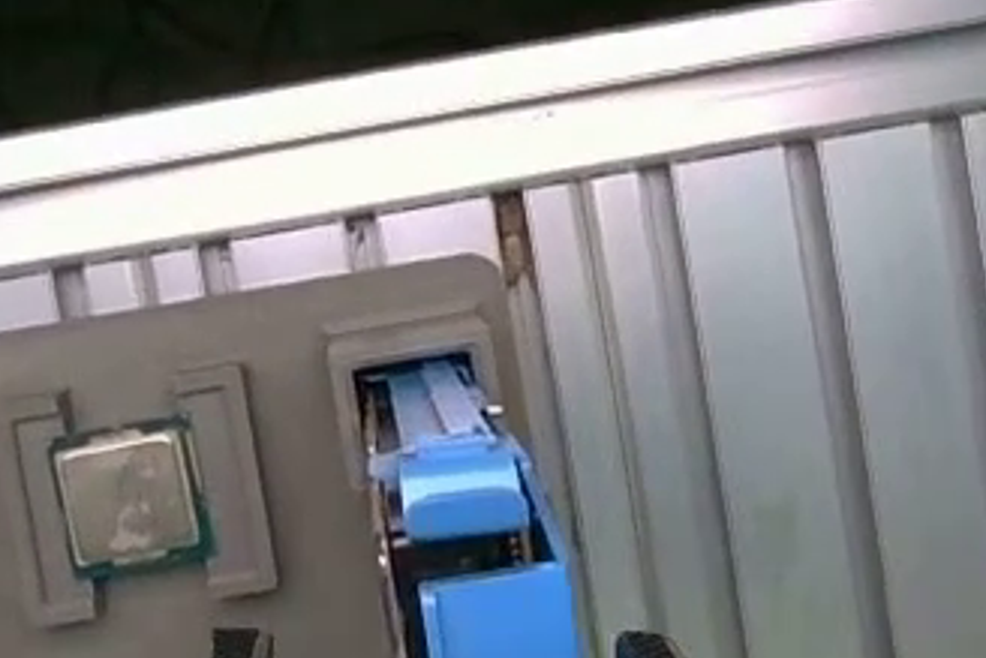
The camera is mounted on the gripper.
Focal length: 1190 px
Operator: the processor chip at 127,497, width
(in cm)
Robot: 3.6 cm.
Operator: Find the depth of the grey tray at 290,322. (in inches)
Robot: 12.3 in.
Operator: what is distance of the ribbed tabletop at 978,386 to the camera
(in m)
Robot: 0.321 m.
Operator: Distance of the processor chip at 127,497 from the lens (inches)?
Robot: 11.8 in.
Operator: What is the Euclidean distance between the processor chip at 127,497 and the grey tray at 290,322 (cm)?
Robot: 6.0 cm.
